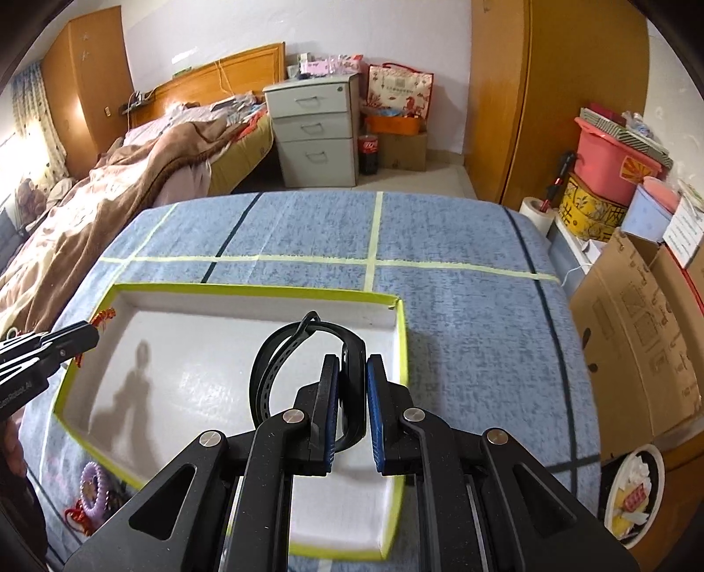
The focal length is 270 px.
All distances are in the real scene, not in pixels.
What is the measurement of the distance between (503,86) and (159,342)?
3.742 ft

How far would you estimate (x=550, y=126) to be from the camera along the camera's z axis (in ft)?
1.824

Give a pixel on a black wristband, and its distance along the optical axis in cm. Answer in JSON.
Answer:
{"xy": [281, 352], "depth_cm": 12.2}

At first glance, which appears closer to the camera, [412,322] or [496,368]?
[496,368]

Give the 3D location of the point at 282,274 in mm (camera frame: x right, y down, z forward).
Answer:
(-58, -19, 229)

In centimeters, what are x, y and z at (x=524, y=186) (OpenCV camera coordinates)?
(62.2, -39.0, 76.3)

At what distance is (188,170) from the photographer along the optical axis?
0.679m

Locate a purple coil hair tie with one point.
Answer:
[94,489]

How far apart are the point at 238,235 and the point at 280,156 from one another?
3.758 ft

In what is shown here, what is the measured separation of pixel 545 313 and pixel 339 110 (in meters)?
1.169

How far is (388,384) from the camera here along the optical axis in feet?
0.309

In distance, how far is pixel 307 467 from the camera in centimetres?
6.2

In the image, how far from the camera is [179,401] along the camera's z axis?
0.509ft

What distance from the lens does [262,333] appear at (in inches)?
7.46

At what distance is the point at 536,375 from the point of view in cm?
15.2

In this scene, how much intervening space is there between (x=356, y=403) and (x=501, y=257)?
0.203 meters

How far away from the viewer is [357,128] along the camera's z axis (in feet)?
3.797

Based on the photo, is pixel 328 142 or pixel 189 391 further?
pixel 328 142
